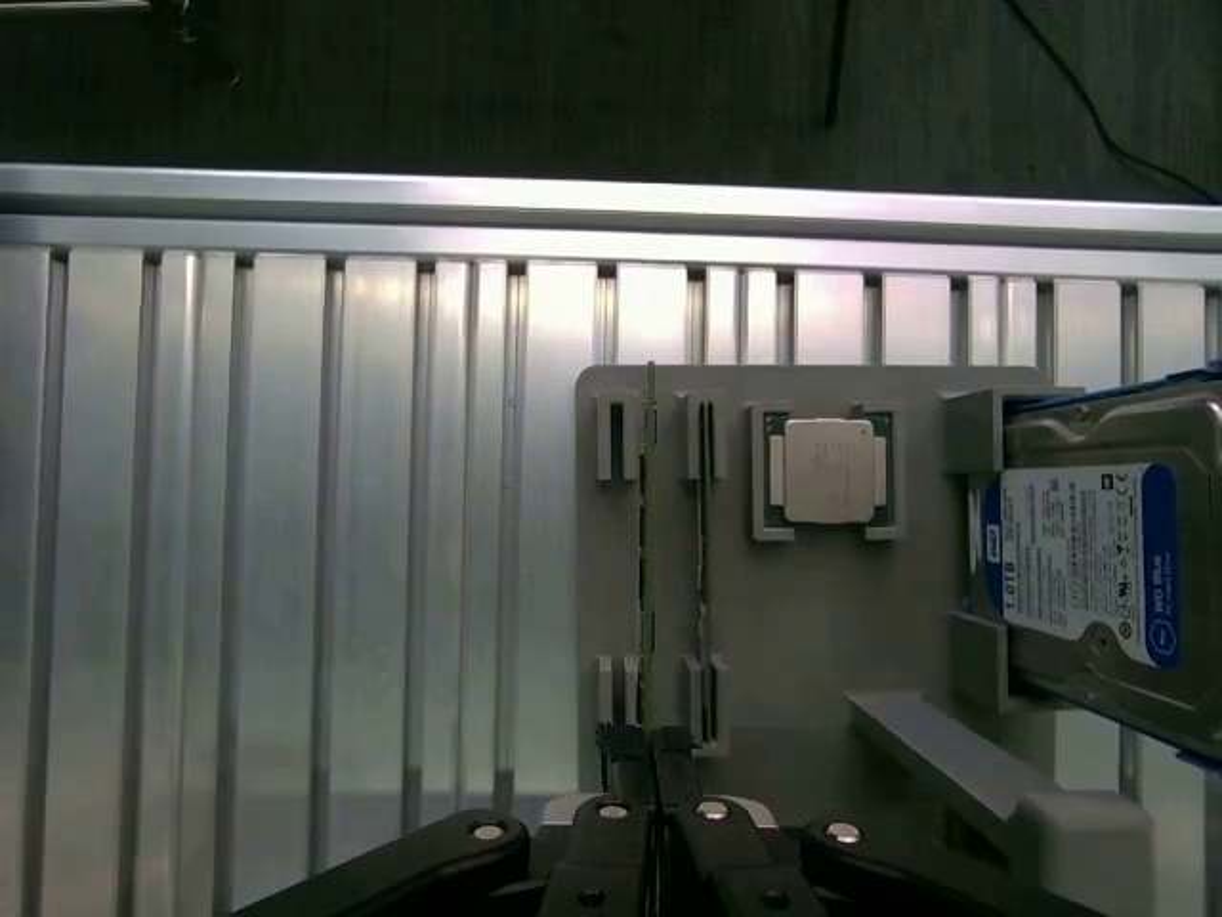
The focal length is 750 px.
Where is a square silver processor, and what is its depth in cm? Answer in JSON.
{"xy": [829, 453], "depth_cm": 30.9}
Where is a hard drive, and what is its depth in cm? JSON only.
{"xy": [1100, 514], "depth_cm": 23.7}
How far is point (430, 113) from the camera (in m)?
1.178
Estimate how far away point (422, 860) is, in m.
0.091
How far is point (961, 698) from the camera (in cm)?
31.9
